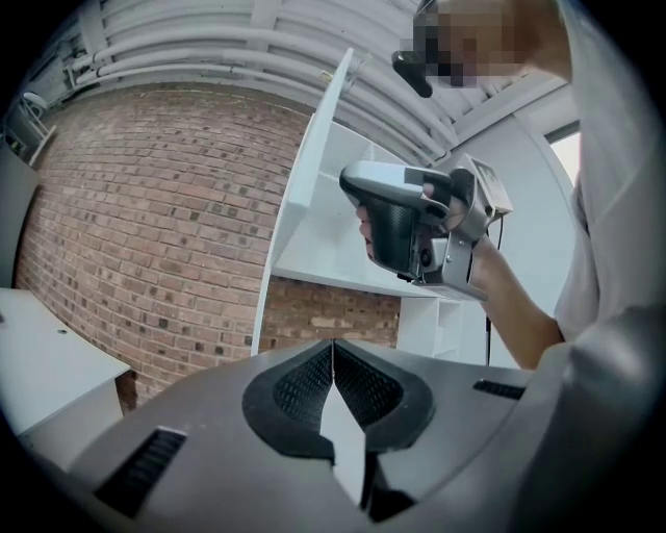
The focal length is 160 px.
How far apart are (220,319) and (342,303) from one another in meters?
0.557

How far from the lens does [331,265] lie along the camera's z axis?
2.252ft

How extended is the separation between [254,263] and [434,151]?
1.642m

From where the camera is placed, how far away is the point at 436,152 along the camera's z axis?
1.073 metres

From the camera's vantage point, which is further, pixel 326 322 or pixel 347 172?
pixel 326 322

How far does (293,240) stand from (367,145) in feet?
1.822

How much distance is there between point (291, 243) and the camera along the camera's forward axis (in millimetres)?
627

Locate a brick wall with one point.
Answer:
[156,207]

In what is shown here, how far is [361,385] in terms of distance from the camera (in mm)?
75

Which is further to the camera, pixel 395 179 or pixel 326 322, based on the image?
pixel 326 322

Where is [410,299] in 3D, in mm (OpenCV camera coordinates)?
(405, 185, 760)

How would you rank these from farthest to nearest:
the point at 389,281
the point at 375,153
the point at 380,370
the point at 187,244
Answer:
1. the point at 389,281
2. the point at 375,153
3. the point at 187,244
4. the point at 380,370

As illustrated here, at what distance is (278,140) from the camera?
29.79 inches

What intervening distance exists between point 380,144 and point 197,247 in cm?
152.6

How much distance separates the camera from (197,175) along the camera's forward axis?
55.1 cm

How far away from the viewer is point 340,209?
650 mm

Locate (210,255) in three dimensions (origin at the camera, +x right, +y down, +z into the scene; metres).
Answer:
(-0.505, -0.034, 0.555)

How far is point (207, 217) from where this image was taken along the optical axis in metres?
0.563
